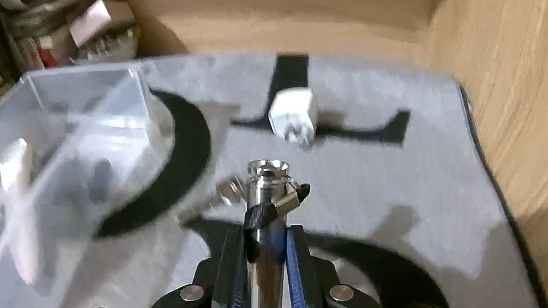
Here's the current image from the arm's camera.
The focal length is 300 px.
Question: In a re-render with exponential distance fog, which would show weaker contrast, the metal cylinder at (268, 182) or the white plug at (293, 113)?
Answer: The white plug

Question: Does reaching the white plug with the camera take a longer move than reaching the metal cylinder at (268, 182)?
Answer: Yes

